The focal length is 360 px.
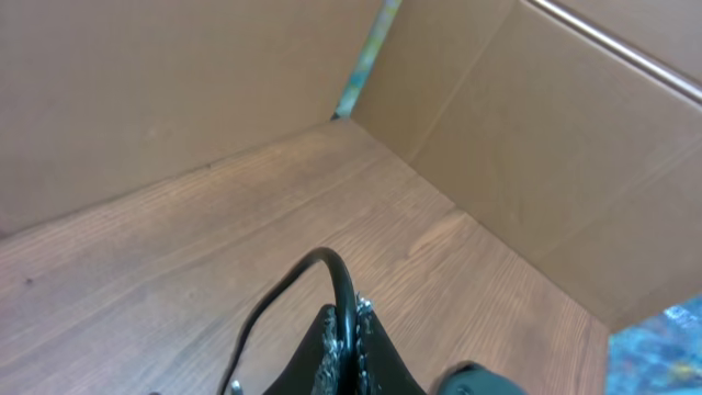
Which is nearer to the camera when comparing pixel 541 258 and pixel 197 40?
pixel 197 40

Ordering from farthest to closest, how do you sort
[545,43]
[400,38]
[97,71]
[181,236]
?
1. [400,38]
2. [545,43]
3. [181,236]
4. [97,71]

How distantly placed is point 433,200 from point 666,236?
1.466 ft

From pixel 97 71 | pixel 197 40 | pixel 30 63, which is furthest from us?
pixel 197 40

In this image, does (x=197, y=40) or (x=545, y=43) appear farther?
(x=545, y=43)

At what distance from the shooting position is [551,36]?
64.6 centimetres

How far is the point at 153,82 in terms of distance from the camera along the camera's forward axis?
47.7 centimetres

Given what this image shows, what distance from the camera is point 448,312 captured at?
2.122 feet

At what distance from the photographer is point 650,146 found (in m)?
0.621

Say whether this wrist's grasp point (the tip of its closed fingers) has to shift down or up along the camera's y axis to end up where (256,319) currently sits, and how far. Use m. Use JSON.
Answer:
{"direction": "down", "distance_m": 0.135}

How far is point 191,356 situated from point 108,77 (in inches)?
14.07

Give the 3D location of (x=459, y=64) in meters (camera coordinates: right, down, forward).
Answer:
(0.229, -0.286, 0.760)

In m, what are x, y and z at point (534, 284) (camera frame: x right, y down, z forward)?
(0.408, 0.194, 0.793)

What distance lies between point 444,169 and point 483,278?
276 millimetres

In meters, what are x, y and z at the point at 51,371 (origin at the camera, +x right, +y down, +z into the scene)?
(-0.327, 0.188, 0.384)

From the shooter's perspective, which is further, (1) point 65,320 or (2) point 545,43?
(2) point 545,43

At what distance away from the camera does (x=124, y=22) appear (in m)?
0.401

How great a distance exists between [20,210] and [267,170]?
1.235 ft

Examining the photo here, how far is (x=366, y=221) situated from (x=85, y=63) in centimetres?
51.0

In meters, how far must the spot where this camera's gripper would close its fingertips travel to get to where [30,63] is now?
0.454

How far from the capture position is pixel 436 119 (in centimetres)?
83.9

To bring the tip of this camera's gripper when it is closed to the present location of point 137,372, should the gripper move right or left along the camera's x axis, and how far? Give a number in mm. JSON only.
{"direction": "left", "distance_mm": 249}

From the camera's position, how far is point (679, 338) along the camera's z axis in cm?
73.8

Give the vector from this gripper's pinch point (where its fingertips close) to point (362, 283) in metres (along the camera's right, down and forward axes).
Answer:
(0.019, 0.114, 0.523)

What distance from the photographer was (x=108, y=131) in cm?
47.3

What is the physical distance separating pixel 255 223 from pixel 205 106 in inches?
8.21

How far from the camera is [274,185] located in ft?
2.297
